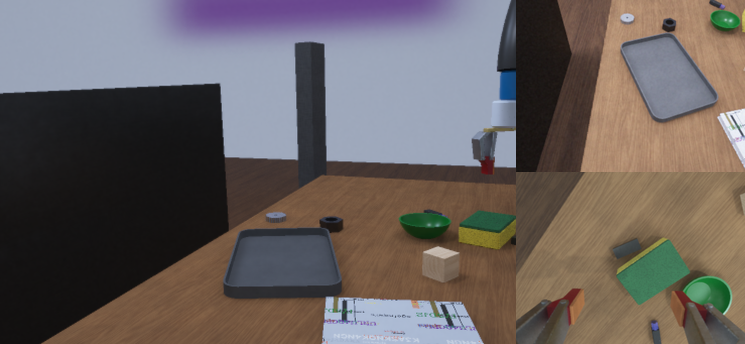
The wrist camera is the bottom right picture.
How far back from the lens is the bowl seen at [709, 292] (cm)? 27.0
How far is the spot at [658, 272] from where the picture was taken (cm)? 22.6
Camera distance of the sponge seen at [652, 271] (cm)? 22.6
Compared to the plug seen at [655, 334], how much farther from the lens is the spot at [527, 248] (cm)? 62.2
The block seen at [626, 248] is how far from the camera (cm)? 23.9
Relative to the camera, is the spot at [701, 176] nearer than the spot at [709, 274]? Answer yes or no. yes
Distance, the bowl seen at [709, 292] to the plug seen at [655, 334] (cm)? 12.8
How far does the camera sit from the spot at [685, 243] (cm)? 25.1
